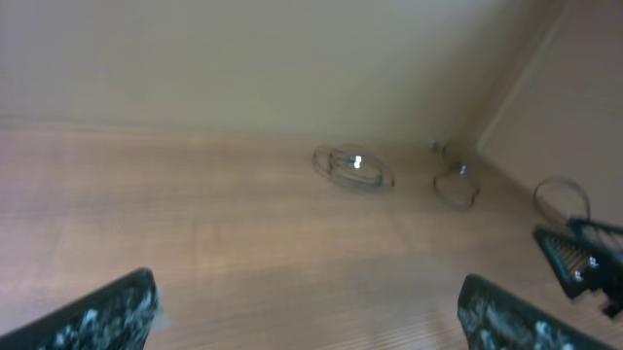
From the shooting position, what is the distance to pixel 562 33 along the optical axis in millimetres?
850

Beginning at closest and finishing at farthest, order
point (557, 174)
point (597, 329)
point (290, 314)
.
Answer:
point (290, 314)
point (597, 329)
point (557, 174)

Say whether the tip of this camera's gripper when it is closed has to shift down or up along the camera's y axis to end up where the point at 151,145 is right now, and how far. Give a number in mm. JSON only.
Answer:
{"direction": "up", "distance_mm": 94}

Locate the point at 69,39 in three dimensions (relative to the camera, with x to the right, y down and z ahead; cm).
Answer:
(-40.9, -23.0, 52.6)

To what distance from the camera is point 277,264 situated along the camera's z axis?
0.458m

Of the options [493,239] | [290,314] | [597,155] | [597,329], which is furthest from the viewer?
[597,155]

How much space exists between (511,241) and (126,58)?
33.64 inches

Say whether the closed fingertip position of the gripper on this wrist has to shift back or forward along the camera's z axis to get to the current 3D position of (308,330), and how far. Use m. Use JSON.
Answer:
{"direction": "forward", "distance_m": 0.294}

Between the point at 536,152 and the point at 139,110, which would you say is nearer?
the point at 139,110

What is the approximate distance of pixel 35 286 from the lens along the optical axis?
345 millimetres

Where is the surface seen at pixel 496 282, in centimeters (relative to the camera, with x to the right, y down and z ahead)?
(32.6, 18.8, 55.2)

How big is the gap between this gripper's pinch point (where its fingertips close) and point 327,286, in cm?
37.7

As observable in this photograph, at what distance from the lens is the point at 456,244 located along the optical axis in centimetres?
61.2

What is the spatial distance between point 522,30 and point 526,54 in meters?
0.088

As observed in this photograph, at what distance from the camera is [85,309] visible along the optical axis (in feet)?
0.218

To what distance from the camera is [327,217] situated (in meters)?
0.578

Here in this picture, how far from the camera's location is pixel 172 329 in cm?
34.7

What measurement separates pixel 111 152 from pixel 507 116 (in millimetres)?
1068

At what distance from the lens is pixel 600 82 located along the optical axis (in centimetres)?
78.0

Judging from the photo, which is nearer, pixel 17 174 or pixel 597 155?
pixel 17 174

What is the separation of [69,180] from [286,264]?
0.361 meters

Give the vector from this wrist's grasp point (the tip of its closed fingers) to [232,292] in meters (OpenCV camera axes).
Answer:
(-0.101, 0.116, 0.309)

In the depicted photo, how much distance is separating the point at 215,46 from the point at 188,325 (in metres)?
0.499

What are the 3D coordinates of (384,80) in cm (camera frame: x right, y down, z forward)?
(18.2, -24.3, 79.9)

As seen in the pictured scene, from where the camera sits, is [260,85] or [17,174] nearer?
[17,174]

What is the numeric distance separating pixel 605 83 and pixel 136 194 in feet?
3.514

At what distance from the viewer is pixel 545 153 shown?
0.891 meters
